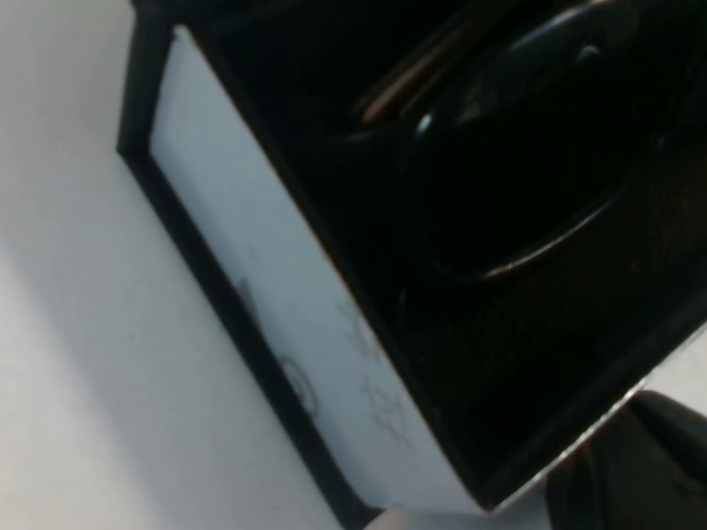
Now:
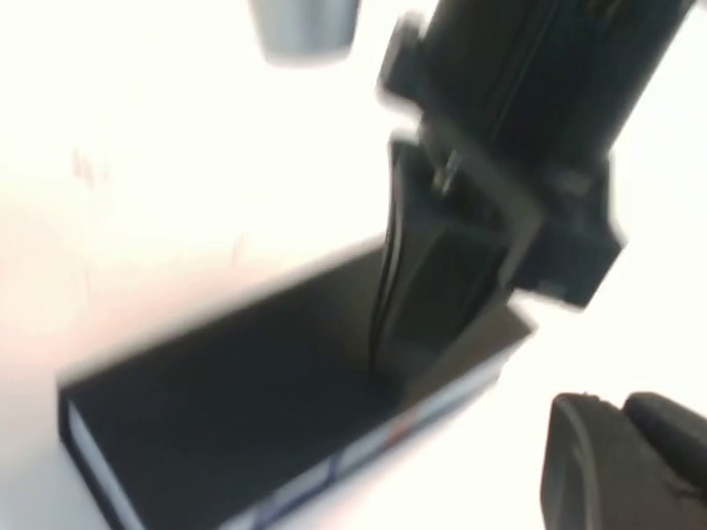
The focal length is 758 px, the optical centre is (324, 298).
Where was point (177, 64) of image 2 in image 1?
out of view
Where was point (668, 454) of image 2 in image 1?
on the gripper
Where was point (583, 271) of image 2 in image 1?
moved
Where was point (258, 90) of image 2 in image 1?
out of view
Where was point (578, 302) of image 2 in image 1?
moved
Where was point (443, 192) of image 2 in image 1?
out of view
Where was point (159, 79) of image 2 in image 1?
out of view
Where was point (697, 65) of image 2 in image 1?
out of view
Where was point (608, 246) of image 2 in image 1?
moved
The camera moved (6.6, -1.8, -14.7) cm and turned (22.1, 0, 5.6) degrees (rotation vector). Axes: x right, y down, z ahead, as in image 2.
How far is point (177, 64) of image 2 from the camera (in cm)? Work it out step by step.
Same point in image 1: out of view, so can't triangulate
Depth by eye ≈ 38.3 cm
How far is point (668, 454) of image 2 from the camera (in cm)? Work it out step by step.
Same point in image 1: it moves with the camera, so can't triangulate
Depth by eye ≈ 9.2 cm
